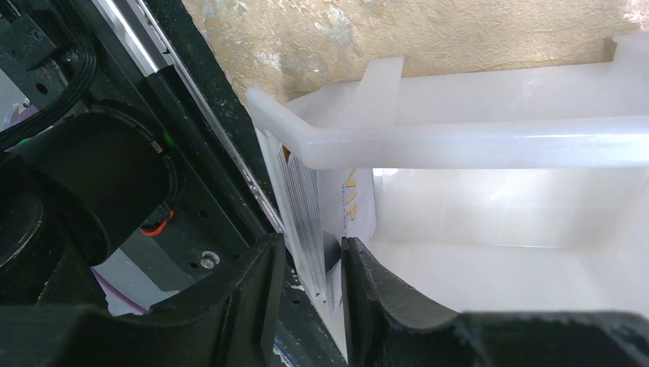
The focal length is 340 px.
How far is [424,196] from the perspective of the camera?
0.18 metres

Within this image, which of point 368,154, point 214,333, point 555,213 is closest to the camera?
point 214,333

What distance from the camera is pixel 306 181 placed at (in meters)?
0.12

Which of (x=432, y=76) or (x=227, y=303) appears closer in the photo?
(x=227, y=303)

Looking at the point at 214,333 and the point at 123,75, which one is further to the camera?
the point at 123,75

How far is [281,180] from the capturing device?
0.11m

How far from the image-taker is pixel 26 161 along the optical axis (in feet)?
0.46

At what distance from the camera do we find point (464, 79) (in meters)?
0.14

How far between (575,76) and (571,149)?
68mm

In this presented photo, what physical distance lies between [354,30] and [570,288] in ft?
0.54

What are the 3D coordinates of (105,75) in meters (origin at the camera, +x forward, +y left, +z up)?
(0.177, 0.115, 0.057)

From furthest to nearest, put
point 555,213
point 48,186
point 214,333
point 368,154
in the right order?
point 555,213 → point 48,186 → point 368,154 → point 214,333

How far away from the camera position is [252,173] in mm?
219

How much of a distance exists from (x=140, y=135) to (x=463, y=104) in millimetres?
159

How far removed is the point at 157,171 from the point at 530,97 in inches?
6.78

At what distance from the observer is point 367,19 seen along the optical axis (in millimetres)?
142

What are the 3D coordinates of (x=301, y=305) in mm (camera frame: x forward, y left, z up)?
(263, 18, -96)

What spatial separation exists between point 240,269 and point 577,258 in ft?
0.58

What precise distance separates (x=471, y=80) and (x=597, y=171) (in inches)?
3.06

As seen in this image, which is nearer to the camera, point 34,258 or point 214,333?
point 214,333

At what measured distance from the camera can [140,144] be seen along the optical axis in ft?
0.58

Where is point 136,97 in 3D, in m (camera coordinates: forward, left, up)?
(0.179, 0.100, 0.046)

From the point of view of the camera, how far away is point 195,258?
249mm
